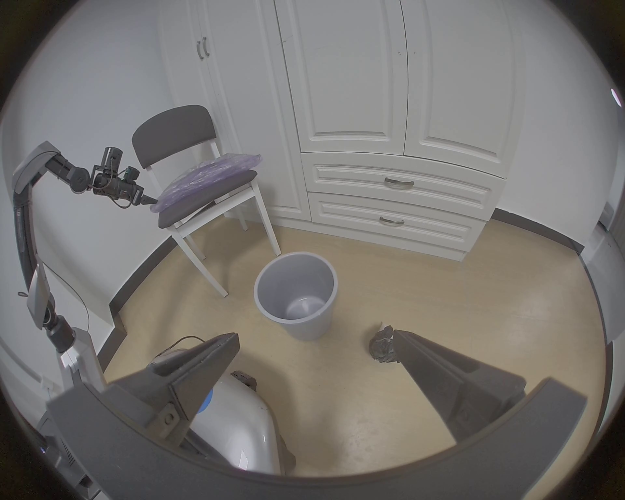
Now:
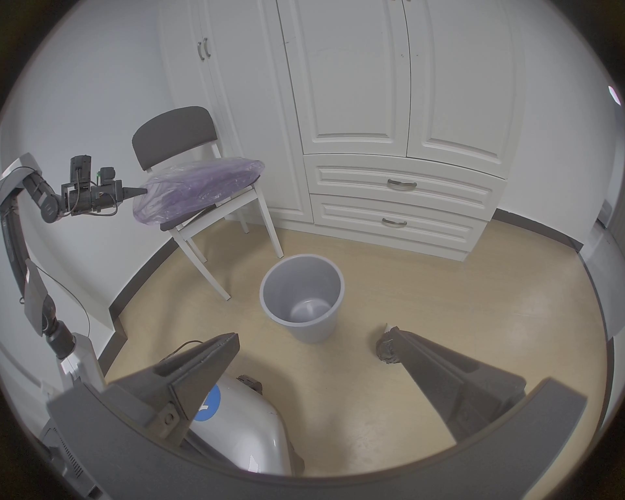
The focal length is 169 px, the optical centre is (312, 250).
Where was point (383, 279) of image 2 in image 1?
[379, 278]
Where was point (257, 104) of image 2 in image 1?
[255, 103]
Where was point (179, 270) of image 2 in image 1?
[178, 268]
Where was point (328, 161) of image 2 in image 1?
[325, 160]
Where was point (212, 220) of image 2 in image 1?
[210, 217]
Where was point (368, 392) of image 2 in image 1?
[362, 390]
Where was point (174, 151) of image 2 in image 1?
[173, 150]
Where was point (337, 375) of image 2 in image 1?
[331, 373]
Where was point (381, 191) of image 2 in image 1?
[379, 190]
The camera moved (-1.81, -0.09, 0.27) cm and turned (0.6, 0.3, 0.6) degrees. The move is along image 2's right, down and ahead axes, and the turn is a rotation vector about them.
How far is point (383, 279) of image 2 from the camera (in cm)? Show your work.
Match in image 1: (379, 278)
Lens distortion: small
With the camera's turn undone = (379, 278) rotated by (-0.6, -0.3, -0.6) degrees = (378, 279)
Shift in x = 378 - 383 = -5 px, too small to triangulate
Depth by eye ~ 68.6 cm
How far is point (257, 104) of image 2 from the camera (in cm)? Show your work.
Match in image 1: (255, 103)
Lens distortion: too large to triangulate
Depth by eye ~ 53.7 cm
